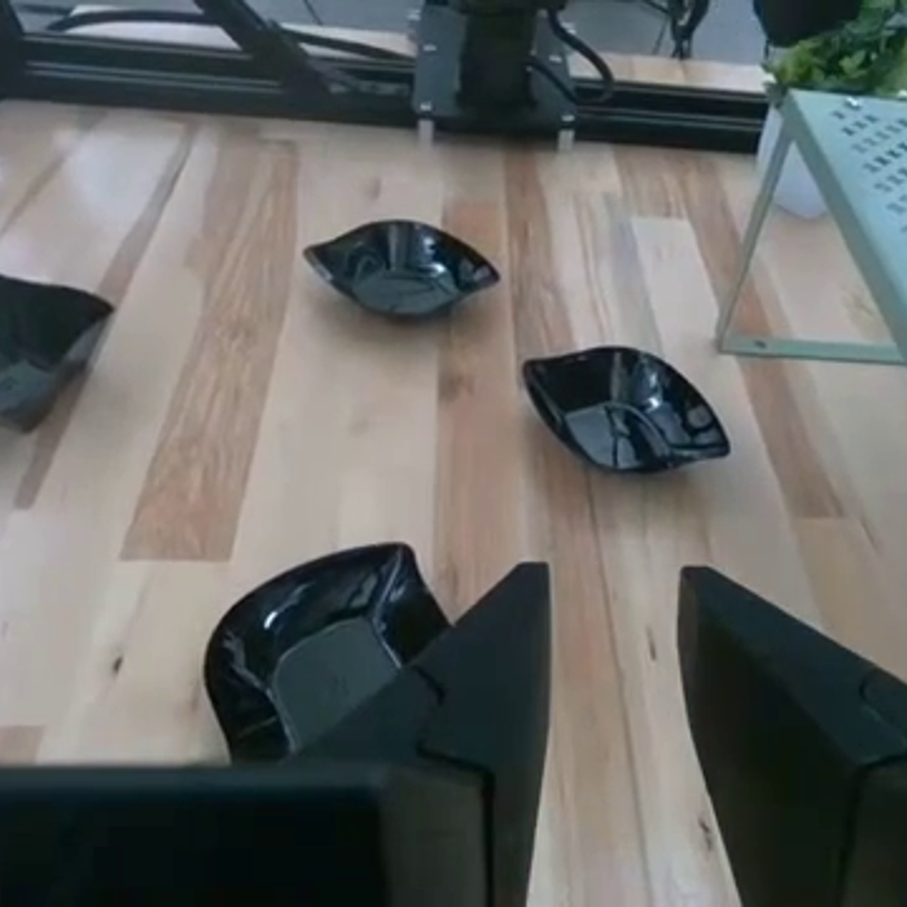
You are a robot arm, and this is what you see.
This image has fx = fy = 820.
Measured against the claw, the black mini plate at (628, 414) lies right.
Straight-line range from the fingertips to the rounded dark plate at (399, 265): 396 millimeters.
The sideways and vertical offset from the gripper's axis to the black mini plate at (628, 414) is 36 millimeters to the right and 69 millimeters down.
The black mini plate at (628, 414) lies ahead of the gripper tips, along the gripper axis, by 302 millimeters.
